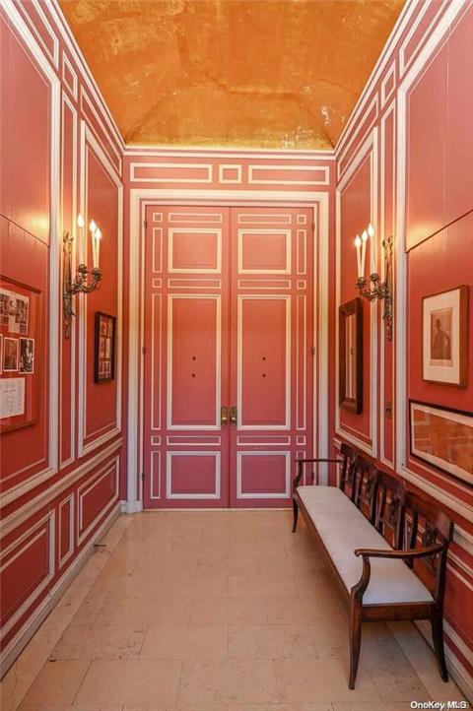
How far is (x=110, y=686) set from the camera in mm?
1821

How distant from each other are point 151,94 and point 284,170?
1.46 meters

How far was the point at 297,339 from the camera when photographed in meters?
4.05

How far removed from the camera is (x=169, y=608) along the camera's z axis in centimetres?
241

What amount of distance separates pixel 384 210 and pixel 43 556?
3.25m

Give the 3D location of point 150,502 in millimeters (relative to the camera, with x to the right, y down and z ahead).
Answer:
(-887, 1516, 3971)

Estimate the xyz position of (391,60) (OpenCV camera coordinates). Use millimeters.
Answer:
(1087, -2068, 2703)

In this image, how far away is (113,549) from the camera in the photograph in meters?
3.15

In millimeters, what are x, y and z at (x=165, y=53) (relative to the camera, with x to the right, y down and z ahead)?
(-598, -2529, 3230)

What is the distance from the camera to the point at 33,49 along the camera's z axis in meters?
2.17

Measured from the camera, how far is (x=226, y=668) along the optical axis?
1.93 metres

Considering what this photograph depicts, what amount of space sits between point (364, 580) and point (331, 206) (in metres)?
3.46

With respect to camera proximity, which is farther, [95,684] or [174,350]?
[174,350]

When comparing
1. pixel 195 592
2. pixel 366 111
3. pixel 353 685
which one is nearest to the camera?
pixel 353 685

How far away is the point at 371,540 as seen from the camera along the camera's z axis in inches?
92.2

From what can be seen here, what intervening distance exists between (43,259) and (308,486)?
2.67 meters

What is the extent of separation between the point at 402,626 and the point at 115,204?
161 inches

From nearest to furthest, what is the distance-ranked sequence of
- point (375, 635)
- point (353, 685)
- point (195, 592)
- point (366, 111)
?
1. point (353, 685)
2. point (375, 635)
3. point (195, 592)
4. point (366, 111)

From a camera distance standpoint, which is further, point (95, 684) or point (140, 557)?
point (140, 557)

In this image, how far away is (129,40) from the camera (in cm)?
302

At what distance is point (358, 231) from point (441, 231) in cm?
140

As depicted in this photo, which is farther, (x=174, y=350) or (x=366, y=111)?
(x=174, y=350)

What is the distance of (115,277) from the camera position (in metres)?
3.84
